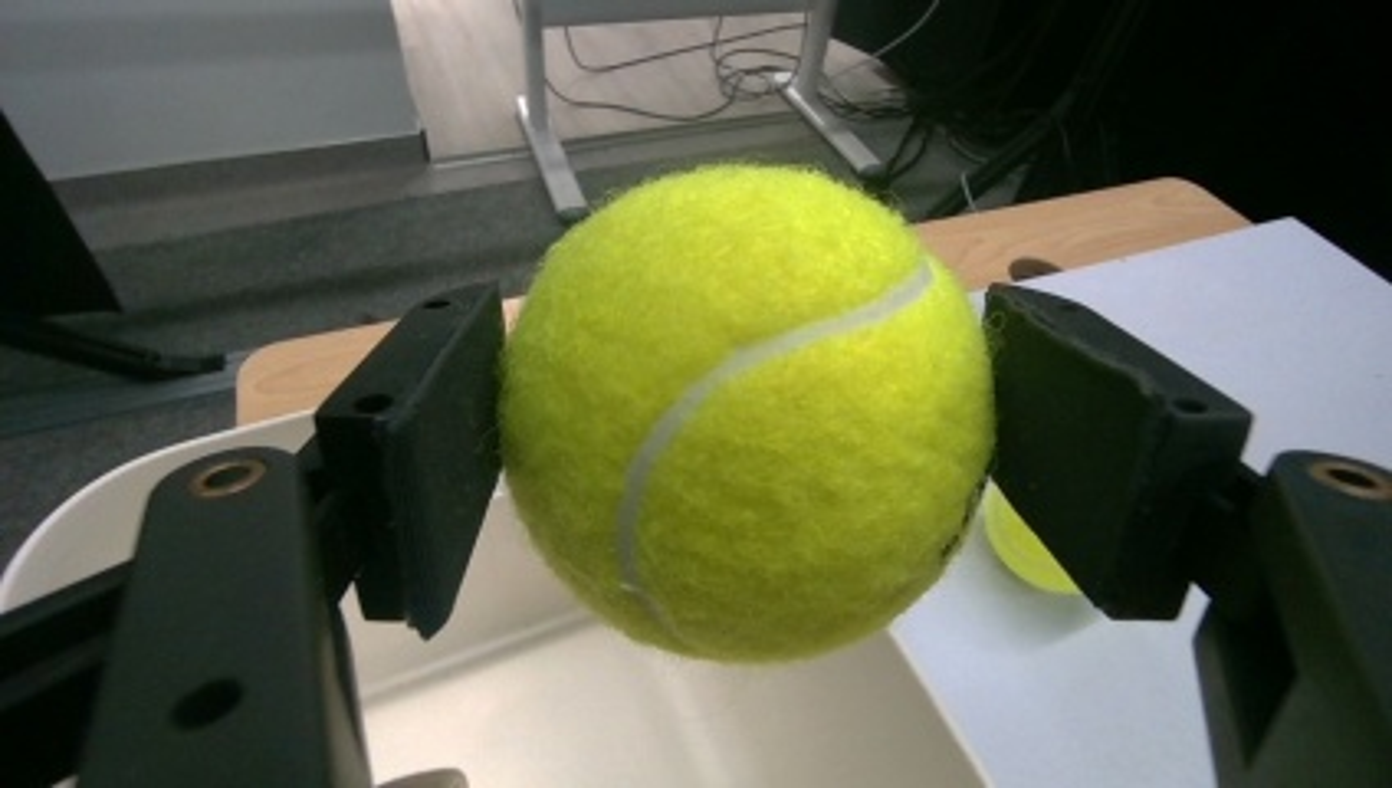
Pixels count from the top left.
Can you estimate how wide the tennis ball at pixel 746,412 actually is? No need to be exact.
7cm.
